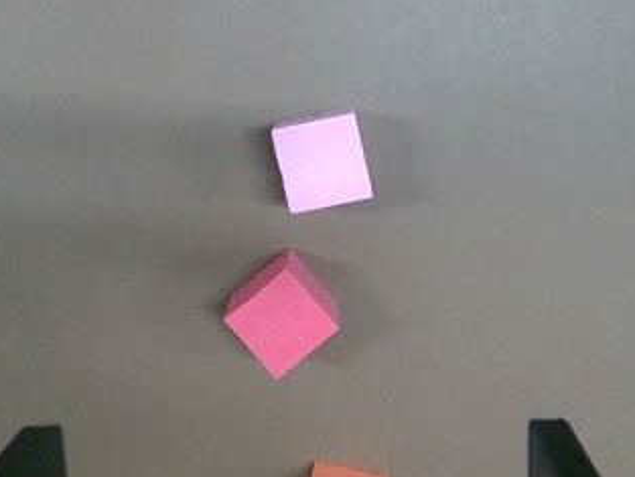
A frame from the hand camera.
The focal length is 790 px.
Has the spot at (479, 171) got more than 20 inches of space between it and the camera? Yes
I want to know how far the spot at (92, 358) is from the camera. Roughly is fine. 25 inches
What is the distance between the camera and the spot at (45, 270)? Roughly is fine. 25 inches
Would you say the spot at (295, 232) lies more than 50 inches from where the camera is? No
Measure the straight-line distance from the spot at (45, 270) to the spot at (92, 358). Roughly is fine. 3 inches
Is the spot at (390, 230) less than 45 inches from the camera? Yes
How far apart are the spot at (390, 230) and the spot at (295, 232) in real space, point to point? Roughly is fine. 3 inches
Distance between the spot at (435, 94) and the spot at (479, 171) please
Roughly is fine. 3 inches
